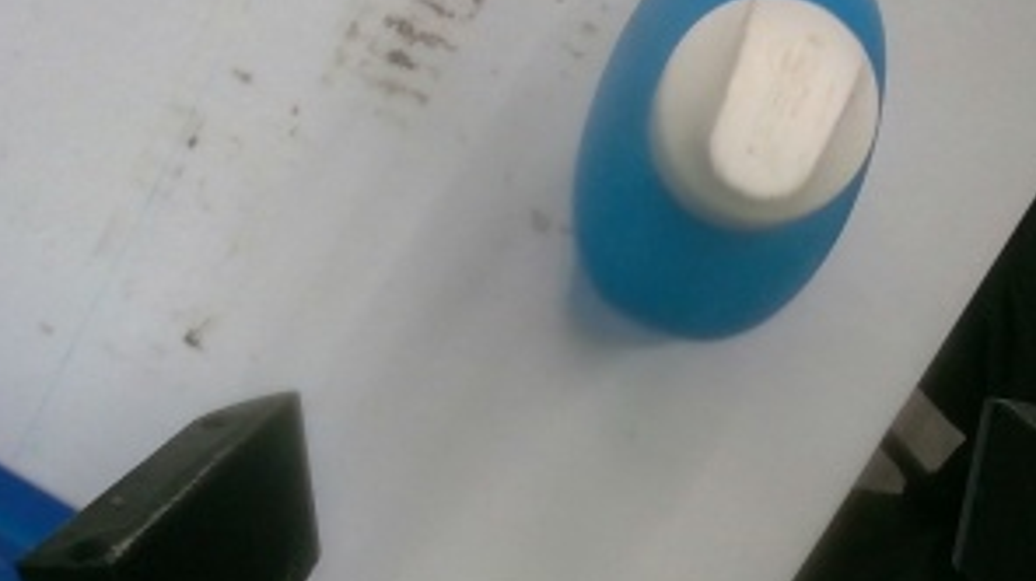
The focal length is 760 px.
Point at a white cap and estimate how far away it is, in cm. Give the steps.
Location: (768, 89)
Edges: (656, 110), (876, 110)
Apparent size = 876 − 656 = 220 px
Real size ≈ 3.2 cm
Depth = focal length × real size / apparent size = 760 × 3.2 / 220 = 11.1 cm
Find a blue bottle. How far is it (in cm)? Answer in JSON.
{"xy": [726, 141], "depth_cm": 10.3}
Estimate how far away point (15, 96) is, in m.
0.288
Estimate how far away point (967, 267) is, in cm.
30.0
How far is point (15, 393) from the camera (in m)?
0.299
